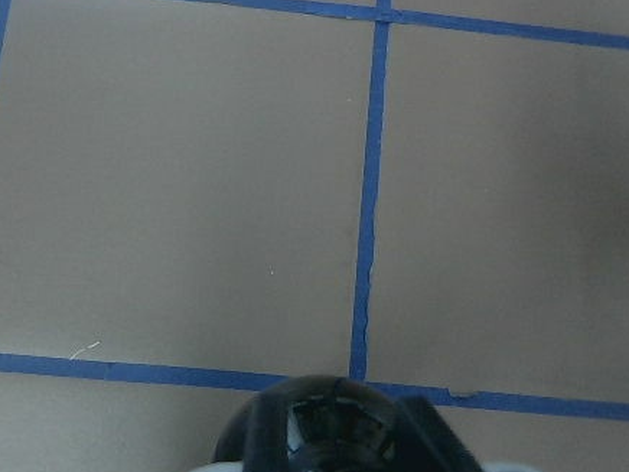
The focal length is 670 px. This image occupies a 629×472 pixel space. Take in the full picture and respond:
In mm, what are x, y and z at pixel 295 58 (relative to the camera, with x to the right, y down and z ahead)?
(-13, -114, 424)

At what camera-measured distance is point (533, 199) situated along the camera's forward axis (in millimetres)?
424

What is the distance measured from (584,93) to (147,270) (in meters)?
0.303

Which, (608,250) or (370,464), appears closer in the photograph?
(370,464)

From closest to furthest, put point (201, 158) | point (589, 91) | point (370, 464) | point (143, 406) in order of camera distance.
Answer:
point (370, 464) → point (143, 406) → point (201, 158) → point (589, 91)

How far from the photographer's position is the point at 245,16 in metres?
0.425

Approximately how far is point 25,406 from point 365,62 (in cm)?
29.0

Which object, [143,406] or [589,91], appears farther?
[589,91]

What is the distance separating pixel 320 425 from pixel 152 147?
0.288 m

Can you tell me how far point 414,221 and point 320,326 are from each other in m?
0.087

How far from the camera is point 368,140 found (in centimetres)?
41.9

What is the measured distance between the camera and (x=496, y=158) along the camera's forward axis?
1.398 ft

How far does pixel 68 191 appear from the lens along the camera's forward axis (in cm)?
39.6

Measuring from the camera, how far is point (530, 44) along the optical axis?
1.448ft

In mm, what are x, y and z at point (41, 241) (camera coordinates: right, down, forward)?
(-161, 3, 390)

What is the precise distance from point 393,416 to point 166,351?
25.1 centimetres

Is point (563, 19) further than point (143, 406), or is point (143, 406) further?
point (563, 19)

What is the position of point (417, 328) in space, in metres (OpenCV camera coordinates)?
(0.061, 0.055, 0.404)

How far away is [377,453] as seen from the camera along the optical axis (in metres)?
0.150

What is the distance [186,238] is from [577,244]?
241mm

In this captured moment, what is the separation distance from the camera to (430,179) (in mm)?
419

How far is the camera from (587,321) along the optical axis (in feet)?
1.359

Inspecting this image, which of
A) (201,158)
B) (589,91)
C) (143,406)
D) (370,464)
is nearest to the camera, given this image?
(370,464)
